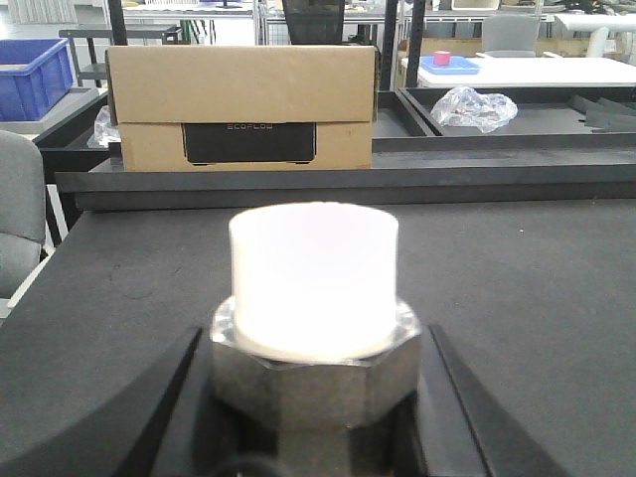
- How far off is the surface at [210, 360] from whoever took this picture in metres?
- 0.096 meters
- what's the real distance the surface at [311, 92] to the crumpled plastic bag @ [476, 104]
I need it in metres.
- 0.723 meters
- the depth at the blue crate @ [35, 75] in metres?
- 1.412 meters
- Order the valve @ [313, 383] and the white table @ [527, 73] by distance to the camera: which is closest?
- the valve
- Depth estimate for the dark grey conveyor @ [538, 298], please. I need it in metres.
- 0.711 meters
